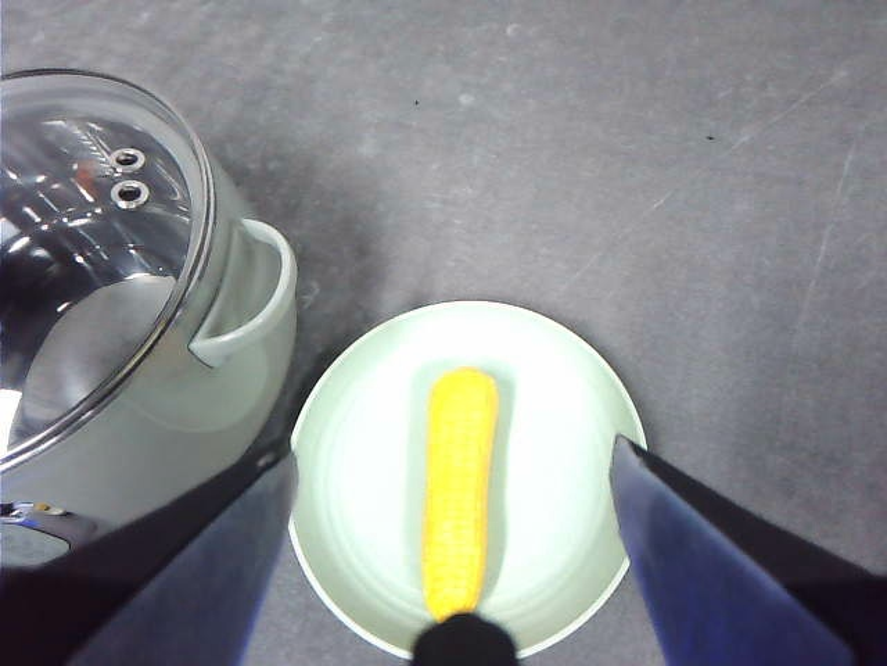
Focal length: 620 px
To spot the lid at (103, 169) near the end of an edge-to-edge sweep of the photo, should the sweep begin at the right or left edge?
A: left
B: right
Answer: B: right
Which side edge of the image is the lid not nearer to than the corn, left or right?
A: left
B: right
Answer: B: right
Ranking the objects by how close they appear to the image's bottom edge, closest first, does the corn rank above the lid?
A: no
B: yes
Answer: B: yes
